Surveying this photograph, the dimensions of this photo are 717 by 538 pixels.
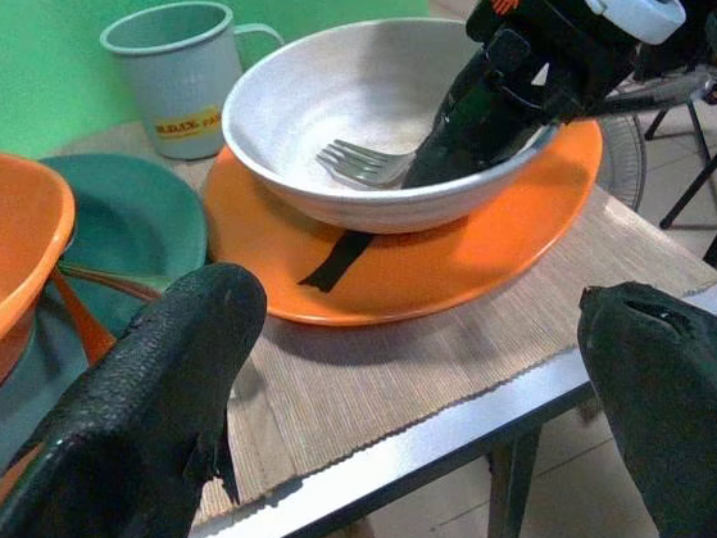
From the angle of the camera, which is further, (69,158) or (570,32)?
(69,158)

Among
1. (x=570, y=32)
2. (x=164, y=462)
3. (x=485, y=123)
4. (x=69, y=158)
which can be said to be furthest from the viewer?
(x=69, y=158)

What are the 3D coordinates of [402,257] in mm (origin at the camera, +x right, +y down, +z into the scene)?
(21, -5, 247)

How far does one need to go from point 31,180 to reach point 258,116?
0.110 m

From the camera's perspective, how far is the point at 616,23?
14.8cm

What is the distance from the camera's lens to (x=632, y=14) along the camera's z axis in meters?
0.145

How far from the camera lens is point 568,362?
202 millimetres

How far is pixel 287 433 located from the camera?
0.200 m

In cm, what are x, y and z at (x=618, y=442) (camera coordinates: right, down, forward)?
(4.3, 2.9, 8.6)

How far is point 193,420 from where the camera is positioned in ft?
0.240

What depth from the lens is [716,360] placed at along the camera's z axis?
6.6 centimetres

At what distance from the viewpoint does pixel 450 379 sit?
0.671ft

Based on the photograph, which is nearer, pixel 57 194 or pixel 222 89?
pixel 57 194

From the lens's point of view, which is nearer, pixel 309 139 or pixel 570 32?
pixel 570 32

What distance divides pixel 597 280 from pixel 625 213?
0.165ft

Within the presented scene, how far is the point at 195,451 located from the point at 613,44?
159 millimetres

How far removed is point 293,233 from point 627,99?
0.161 metres

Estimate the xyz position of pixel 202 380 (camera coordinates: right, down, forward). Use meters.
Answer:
(-0.022, 0.016, 0.075)

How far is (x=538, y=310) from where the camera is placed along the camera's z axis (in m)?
0.221

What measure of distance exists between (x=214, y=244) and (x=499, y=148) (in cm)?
14.8

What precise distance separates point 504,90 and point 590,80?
1.09 inches

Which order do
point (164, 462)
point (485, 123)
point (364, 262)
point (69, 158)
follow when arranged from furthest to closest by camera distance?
point (69, 158) → point (364, 262) → point (485, 123) → point (164, 462)

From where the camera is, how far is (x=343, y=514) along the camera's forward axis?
0.597ft
